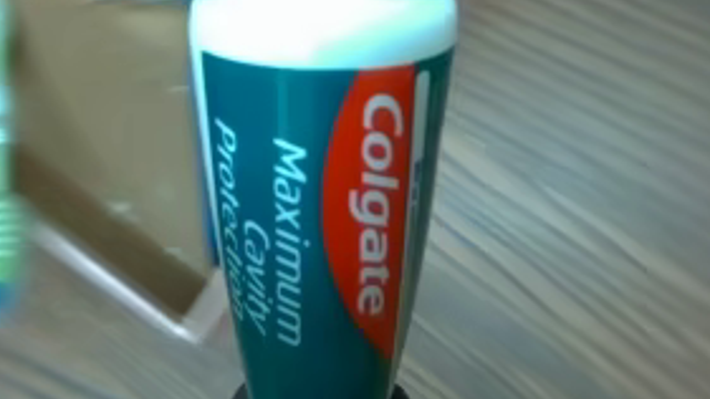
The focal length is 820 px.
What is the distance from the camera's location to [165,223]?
343 millimetres

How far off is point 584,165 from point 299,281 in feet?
0.951

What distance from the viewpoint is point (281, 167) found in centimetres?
6.1

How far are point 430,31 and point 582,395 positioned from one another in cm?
29.5

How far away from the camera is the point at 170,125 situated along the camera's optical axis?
0.347m

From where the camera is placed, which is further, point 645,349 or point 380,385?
point 645,349

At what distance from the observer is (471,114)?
342 mm

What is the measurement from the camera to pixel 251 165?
0.062 m

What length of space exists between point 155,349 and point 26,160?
0.099 metres

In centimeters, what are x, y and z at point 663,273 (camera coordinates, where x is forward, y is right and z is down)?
(33.2, 12.1, 2.9)

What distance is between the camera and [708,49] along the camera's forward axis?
34.0 cm

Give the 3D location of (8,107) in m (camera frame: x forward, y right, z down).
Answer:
(0.349, -0.152, -0.040)

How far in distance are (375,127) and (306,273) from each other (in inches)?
0.51

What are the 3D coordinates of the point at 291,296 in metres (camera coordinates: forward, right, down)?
(0.066, -0.005, 0.008)

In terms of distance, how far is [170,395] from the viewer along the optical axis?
0.336m

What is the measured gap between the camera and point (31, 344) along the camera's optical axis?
34.0cm

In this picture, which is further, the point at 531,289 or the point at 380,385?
the point at 531,289

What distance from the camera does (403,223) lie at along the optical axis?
66 millimetres

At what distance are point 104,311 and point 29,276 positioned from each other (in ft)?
0.120

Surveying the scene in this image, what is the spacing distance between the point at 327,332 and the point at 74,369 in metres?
0.299

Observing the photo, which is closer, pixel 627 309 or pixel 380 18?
pixel 380 18
